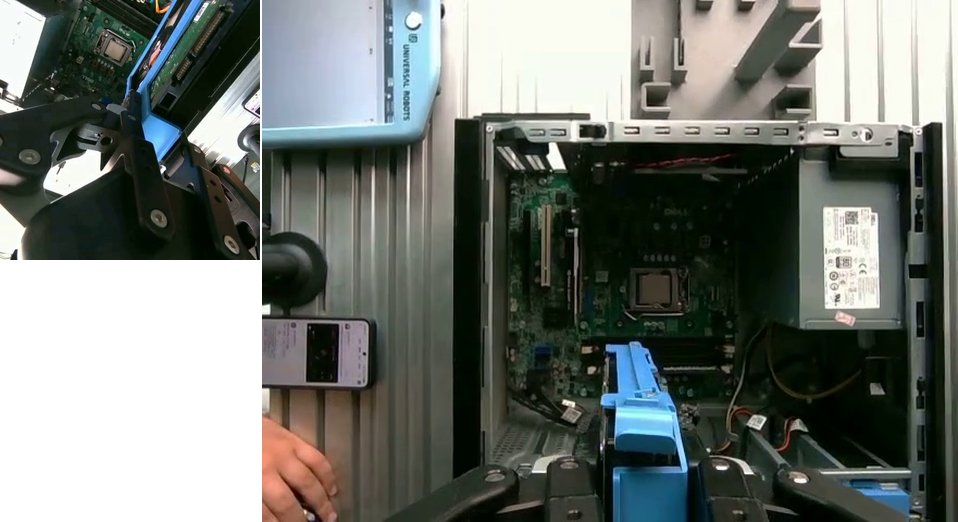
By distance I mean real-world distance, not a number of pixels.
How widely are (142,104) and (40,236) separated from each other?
0.345 ft

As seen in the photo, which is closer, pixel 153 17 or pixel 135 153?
pixel 135 153

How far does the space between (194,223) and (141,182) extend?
0.025 m

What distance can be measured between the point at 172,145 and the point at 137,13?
332 mm

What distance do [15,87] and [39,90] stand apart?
2.74 inches

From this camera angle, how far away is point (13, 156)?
0.216 ft

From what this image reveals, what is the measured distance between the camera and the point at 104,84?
1.530 feet

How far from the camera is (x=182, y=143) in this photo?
0.419ft

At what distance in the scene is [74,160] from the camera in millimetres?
603

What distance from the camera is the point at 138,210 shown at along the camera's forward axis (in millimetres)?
64

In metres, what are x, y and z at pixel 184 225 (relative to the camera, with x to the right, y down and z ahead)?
(0.019, 0.033, 0.073)

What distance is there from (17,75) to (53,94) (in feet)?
0.292

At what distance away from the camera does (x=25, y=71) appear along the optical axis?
0.313 metres

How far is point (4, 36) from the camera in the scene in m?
0.288

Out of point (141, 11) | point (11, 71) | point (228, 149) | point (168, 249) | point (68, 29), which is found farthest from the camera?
point (228, 149)

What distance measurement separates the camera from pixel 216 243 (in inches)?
2.56

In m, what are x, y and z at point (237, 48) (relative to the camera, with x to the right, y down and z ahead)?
(0.054, -0.040, 0.104)

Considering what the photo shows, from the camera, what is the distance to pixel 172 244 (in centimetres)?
6.5

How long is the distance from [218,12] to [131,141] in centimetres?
7.6

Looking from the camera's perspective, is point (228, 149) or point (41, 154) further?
point (228, 149)

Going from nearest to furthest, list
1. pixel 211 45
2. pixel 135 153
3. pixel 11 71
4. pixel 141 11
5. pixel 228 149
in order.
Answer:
1. pixel 135 153
2. pixel 211 45
3. pixel 11 71
4. pixel 141 11
5. pixel 228 149

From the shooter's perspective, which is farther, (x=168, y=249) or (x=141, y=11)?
(x=141, y=11)

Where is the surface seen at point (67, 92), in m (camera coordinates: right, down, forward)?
(-0.119, -0.070, 0.408)
